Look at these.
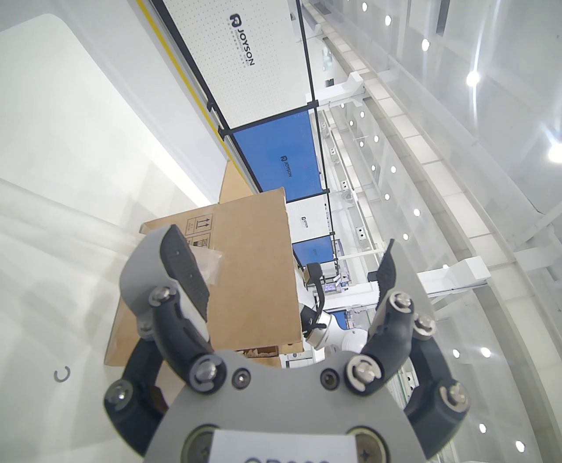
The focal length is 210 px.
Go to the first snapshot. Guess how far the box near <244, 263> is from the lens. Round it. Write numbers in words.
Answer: twenty-nine centimetres
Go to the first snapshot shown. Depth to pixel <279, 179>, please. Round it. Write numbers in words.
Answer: three hundred nine centimetres
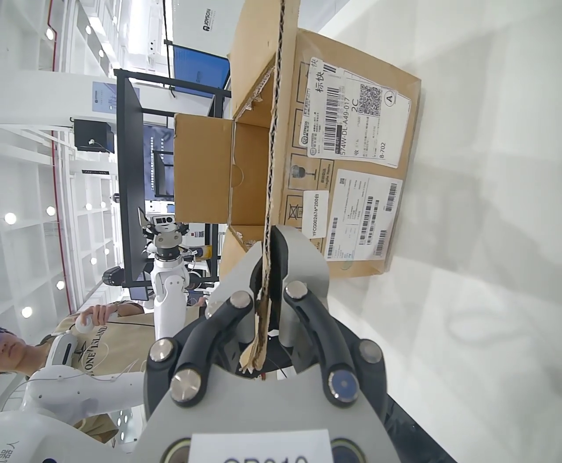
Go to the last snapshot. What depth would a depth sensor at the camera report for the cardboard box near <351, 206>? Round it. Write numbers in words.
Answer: twenty-three centimetres
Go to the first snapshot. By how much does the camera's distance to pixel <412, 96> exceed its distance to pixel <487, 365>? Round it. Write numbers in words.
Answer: one hundred thirty-seven centimetres
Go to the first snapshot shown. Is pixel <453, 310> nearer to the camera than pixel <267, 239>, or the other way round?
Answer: pixel <267, 239>
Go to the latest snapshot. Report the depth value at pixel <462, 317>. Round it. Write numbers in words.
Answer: twenty centimetres
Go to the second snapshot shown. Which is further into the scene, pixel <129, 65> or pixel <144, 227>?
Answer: pixel <129, 65>
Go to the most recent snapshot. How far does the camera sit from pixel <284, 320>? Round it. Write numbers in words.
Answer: nine centimetres
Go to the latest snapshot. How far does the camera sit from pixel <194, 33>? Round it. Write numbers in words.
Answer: two hundred fifty-seven centimetres
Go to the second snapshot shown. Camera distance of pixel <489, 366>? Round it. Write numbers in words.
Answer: eighteen centimetres
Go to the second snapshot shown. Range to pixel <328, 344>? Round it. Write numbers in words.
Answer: seven centimetres
